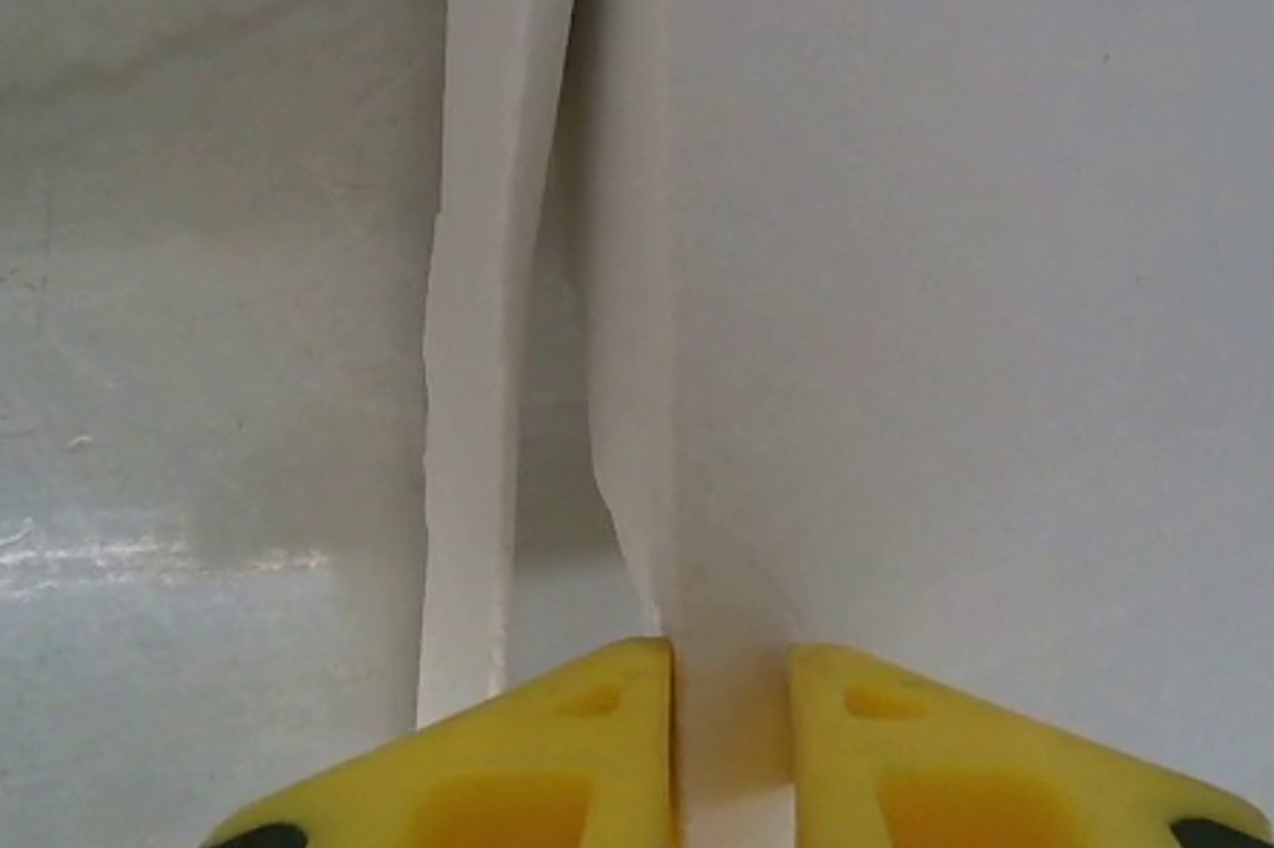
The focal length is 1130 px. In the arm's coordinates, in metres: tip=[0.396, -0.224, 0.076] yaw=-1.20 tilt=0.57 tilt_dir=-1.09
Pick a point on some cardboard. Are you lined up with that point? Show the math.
Cardboard: at (1104, 175)
Going straight down, the gripper lands at: (692, 660)
Offset right in the image ≈ 0.062 m
Offset up in the image ≈ 0.030 m
Image right, in the arm's axes = (cos(yaw), sin(yaw)) = (cos(-1.20), sin(-1.20)) = (0.362, -0.932)
Image up, in the arm's axes = (-sin(yaw), cos(yaw)) = (0.932, 0.362)
Move = offset right * image right + offset up * image up = 0.062 * (0.362, -0.932) + 0.030 * (0.932, 0.362) = (0.050, -0.047) m
Target = tip + move = (0.396, -0.224) + (0.050, -0.047) = (0.446, -0.271) m
Length of the move = sqrt(0.050^2 + (-0.047)^2) = 0.069 m
Lined up (within 0.02 m)? 0.069 >= 0.02, so no
